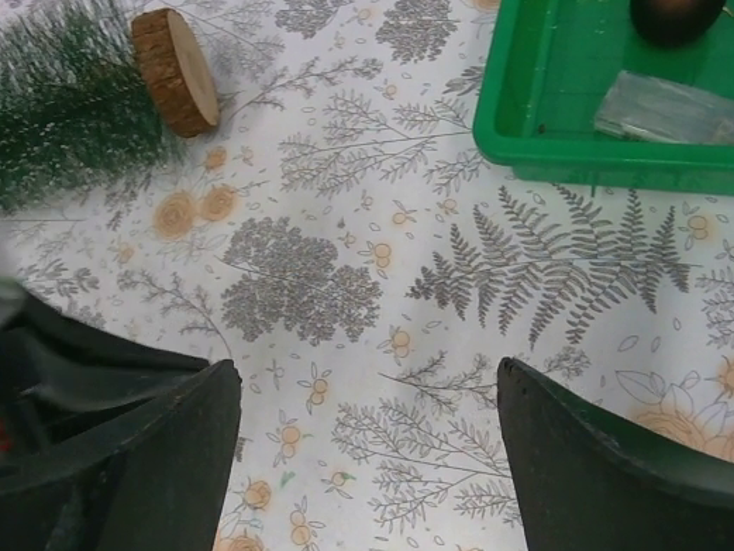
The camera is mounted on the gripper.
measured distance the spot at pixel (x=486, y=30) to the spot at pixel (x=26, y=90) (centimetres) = 35.0
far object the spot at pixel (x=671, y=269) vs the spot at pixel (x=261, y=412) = spot at pixel (x=261, y=412)
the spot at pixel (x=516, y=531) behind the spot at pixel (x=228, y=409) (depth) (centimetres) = 15.1
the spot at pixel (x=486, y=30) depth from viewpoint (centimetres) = 37.9
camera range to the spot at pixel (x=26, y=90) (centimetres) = 43.4
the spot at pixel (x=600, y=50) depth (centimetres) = 34.4
